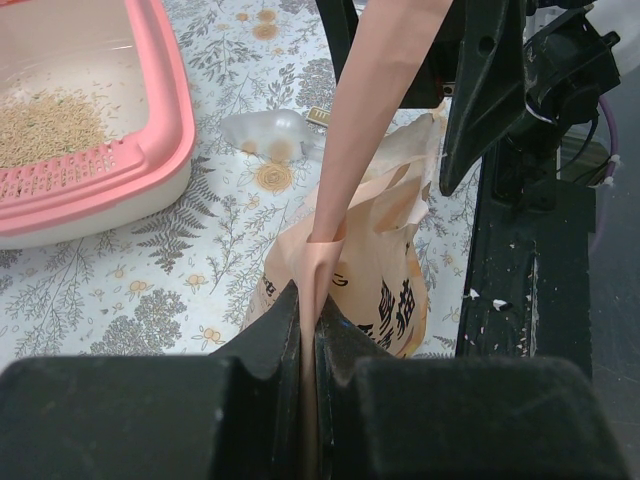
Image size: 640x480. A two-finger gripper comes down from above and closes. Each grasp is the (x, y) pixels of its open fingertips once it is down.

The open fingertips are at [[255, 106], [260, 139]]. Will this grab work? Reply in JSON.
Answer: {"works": true}

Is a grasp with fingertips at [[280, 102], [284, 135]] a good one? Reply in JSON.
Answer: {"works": true}

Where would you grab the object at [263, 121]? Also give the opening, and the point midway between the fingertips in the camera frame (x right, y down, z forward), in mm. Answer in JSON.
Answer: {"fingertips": [[257, 139], [268, 107]], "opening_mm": 57, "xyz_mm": [-62, -154, 500]}

